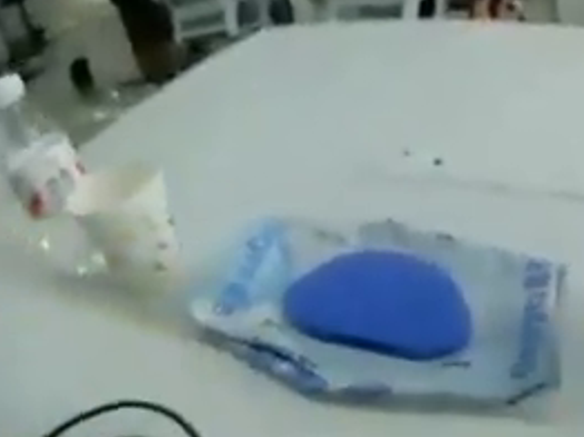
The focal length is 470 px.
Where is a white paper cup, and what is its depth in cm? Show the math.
Location: (143, 248)
Opposite edges: (84, 234), (167, 214)
Size in the image = sqrt((167 - 84)**2 + (234 - 214)**2) = 85 px
Actual size ~ 5.8 cm
Distance from the camera = focal length * actual size / size in the image = 470 * 5.8 / 85 = 32.1 cm
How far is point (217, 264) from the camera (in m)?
0.345
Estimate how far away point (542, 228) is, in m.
0.289
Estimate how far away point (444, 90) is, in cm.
49.5
